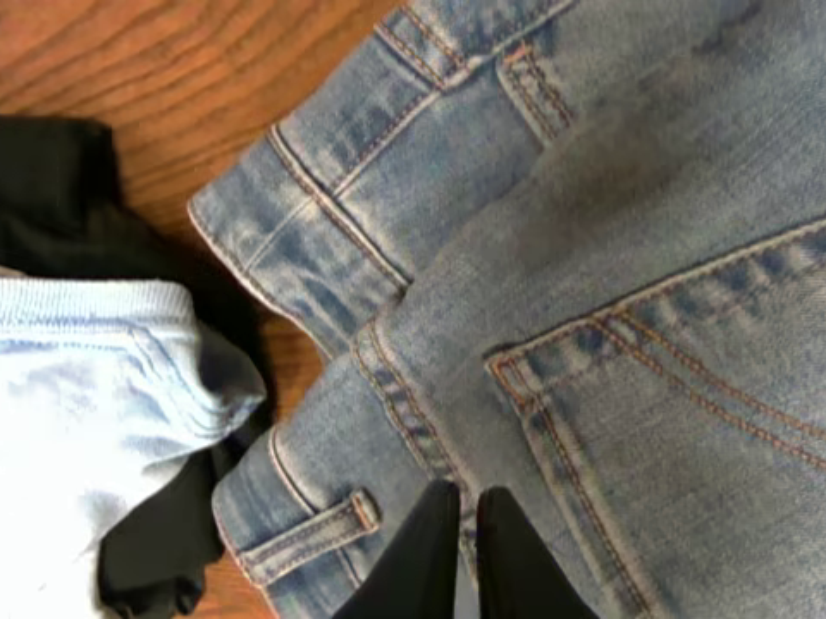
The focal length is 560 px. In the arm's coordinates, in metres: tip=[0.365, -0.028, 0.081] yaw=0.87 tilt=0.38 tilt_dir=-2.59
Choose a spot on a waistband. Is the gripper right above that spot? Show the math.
Waistband: pixel (289, 215)
Going straight down, the gripper lands at: (555, 360)
Error right in the picture ≈ -0.087 m
Error up in the picture ≈ 0.033 m
Picture right, in the arm's axes = (cos(yaw), sin(yaw)) = (cos(0.87), sin(0.87)) = (0.645, 0.764)
Picture up, in the arm's axes = (-sin(yaw), cos(yaw)) = (-0.764, 0.645)
Move = error right × picture right + error up × picture up = -0.087 × (0.645, 0.764) + 0.033 × (-0.764, 0.645) = (-0.081, -0.045) m
New position = tip + move = (0.365, -0.028) + (-0.081, -0.045) = (0.284, -0.073) m
Distance to move = √((-0.081)² + (-0.045)²) = 0.093 m
Lined up (within 0.02 m)? 0.093 ≥ 0.02, so no
